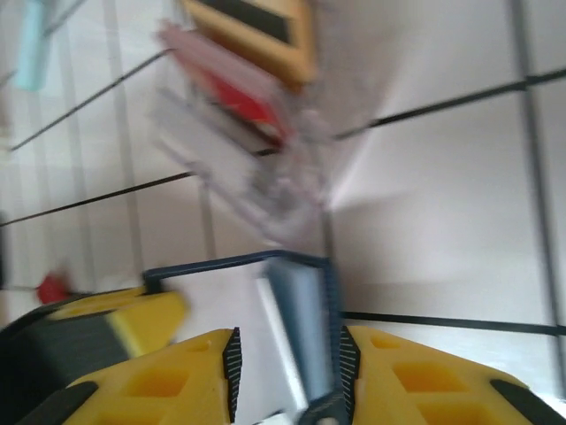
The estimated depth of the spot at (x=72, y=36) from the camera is 0.368m.
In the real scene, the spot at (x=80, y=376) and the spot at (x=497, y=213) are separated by 0.204m, point to point.
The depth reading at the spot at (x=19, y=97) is 0.471m.
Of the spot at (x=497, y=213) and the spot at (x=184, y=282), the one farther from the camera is the spot at (x=184, y=282).
